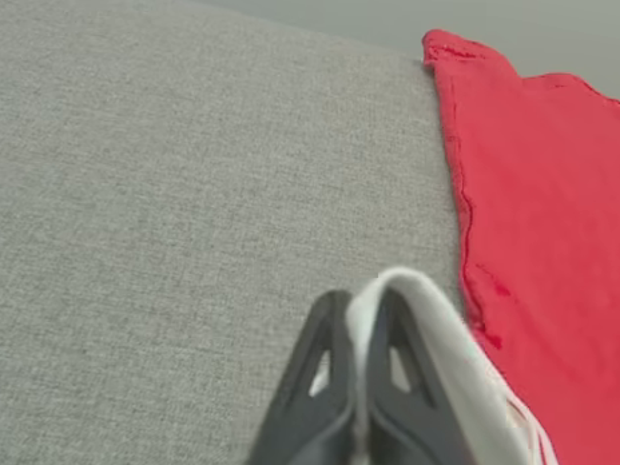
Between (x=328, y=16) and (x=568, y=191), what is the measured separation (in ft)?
1.415

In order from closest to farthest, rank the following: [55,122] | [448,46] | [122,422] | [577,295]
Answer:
[122,422], [577,295], [55,122], [448,46]

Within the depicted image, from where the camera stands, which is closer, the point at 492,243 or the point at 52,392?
the point at 52,392

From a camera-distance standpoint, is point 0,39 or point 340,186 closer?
point 340,186

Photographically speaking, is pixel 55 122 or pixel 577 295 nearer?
pixel 577 295

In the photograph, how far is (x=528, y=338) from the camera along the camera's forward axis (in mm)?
232

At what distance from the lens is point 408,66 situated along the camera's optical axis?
41.4 centimetres

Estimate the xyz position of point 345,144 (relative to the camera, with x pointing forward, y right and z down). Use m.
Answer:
(0.313, 0.017, -0.042)

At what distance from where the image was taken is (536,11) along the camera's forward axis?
649mm

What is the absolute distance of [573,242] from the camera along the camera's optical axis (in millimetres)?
285

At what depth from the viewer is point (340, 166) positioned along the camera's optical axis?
0.297 m

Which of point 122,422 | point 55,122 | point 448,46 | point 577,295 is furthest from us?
point 448,46

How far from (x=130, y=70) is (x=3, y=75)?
58mm

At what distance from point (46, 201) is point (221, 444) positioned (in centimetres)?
11.9

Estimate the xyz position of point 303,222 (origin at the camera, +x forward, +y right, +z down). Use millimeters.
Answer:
(262, -2, -4)

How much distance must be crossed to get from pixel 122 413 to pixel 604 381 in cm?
16.5

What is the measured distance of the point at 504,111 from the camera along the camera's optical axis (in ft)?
1.196

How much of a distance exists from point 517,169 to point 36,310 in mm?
225

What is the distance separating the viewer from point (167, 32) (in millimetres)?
380

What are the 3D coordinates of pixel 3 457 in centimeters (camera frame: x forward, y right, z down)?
(17.3, -8.2, 6.0)

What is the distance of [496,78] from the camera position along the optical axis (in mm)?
399

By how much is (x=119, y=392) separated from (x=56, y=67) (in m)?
0.192

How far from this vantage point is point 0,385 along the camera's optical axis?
0.187 metres
